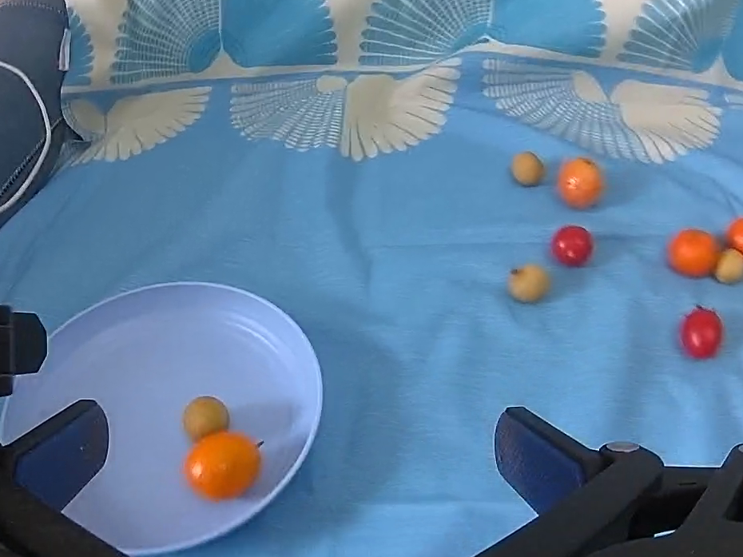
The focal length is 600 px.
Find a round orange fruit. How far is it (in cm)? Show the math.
Position in the image: (221, 466)
Opposite edges: (184, 465), (260, 465)
Apparent size = 260 - 184 = 76 px
Actual size ~ 3.9 cm
Depth = focal length * actual size / apparent size = 600 * 3.9 / 76 = 30.8 cm
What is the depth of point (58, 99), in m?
0.62
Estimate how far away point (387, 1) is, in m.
0.59
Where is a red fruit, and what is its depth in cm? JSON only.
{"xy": [701, 325], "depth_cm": 31.5}
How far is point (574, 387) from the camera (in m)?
0.32
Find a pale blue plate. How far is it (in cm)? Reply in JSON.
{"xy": [146, 351], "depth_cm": 38.0}
